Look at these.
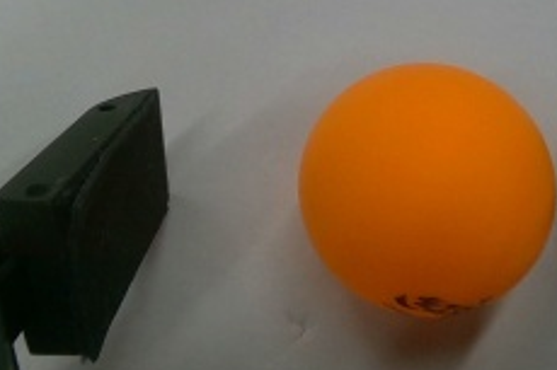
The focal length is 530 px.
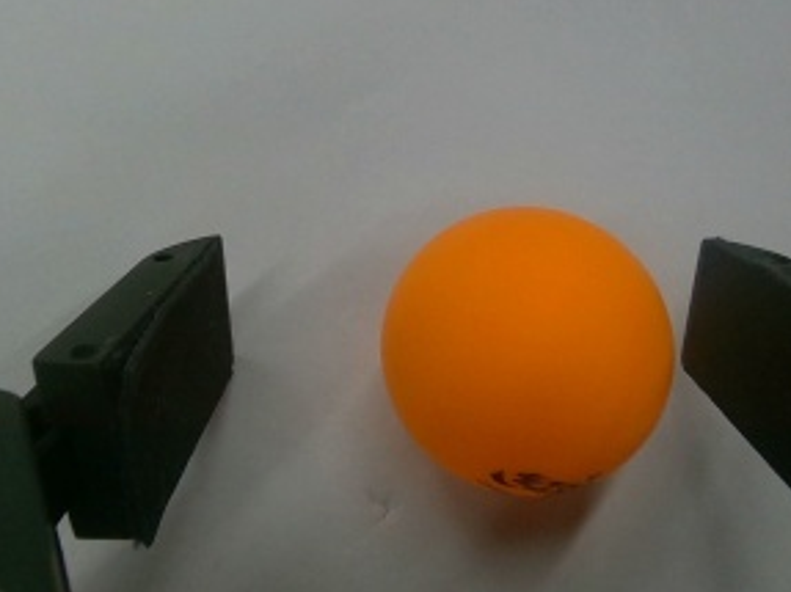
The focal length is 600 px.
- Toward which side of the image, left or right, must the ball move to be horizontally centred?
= left
